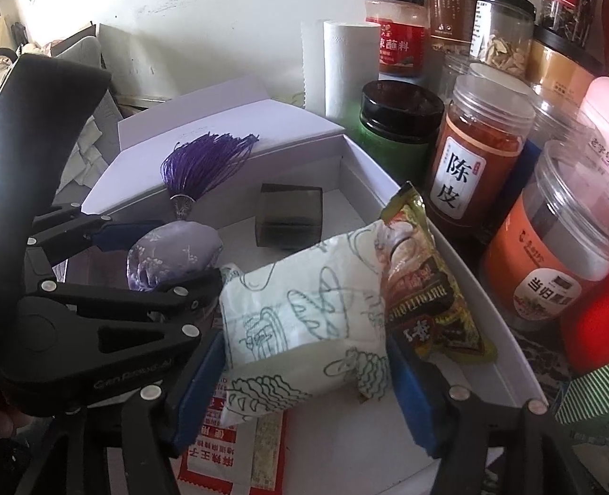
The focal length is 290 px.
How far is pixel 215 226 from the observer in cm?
22.7

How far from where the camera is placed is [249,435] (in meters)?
0.133

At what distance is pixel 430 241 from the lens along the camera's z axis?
5.59 inches

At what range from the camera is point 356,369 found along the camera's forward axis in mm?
87

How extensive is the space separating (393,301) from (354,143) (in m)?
0.126

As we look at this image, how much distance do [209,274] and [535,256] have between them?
0.193 meters

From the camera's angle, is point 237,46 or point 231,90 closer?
point 231,90

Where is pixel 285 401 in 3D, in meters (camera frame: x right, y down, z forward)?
(-0.007, 0.052, 0.089)

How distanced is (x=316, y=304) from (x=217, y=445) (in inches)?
4.45

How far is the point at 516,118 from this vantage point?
137 millimetres

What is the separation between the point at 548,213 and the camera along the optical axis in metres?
0.118

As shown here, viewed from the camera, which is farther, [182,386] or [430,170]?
[430,170]

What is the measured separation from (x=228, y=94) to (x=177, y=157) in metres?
0.248

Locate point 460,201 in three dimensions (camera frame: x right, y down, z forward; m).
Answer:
(0.117, -0.035, 0.193)

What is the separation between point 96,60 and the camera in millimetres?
536

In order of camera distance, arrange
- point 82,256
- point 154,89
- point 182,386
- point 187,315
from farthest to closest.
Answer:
point 154,89 > point 82,256 > point 187,315 > point 182,386

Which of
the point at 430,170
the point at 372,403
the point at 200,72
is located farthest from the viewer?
the point at 200,72

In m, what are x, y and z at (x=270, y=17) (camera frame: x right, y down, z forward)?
(-0.053, -0.369, 0.354)

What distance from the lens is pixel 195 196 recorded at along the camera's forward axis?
0.627ft

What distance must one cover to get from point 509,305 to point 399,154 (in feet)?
0.490

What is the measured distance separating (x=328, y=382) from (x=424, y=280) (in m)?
0.073

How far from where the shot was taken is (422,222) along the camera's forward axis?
15.1 cm

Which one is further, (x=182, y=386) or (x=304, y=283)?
(x=304, y=283)
